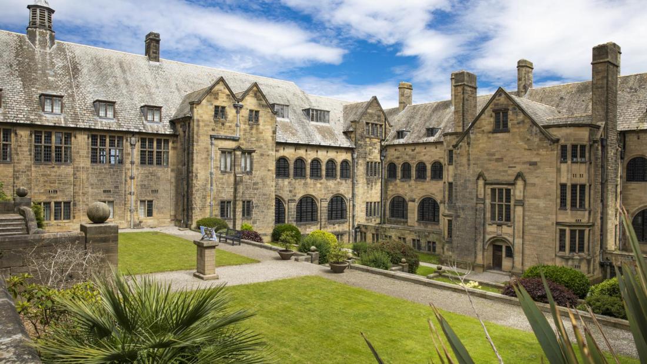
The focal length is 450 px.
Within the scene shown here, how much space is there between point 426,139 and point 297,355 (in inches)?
1377

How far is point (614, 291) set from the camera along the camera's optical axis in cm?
1791

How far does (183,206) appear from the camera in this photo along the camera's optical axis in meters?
35.5

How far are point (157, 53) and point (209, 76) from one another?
191 inches

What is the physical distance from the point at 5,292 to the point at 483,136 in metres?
29.7

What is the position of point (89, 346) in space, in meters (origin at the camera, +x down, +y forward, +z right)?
(2.19, 6.05, -3.13)

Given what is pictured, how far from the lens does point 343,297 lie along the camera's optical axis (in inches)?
670

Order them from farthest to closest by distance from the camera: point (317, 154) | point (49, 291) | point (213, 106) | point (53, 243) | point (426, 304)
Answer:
point (317, 154), point (213, 106), point (426, 304), point (53, 243), point (49, 291)

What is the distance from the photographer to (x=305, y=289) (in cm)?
1792

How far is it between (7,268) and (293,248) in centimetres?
1848

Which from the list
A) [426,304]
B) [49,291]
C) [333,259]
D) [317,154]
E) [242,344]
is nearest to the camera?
[242,344]

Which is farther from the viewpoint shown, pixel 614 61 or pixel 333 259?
pixel 614 61

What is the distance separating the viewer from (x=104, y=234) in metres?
14.8

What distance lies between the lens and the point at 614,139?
101ft

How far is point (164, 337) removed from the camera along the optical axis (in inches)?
233

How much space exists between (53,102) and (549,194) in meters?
33.2

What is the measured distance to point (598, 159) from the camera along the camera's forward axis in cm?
2838

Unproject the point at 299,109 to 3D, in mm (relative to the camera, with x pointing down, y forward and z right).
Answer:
(-7268, 45125, -2433)

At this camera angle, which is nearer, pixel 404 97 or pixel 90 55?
pixel 90 55

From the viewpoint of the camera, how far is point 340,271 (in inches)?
842

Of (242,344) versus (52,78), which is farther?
(52,78)

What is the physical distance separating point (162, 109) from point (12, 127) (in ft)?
33.7

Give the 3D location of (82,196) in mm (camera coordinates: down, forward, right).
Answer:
(1034, 31828, -16930)
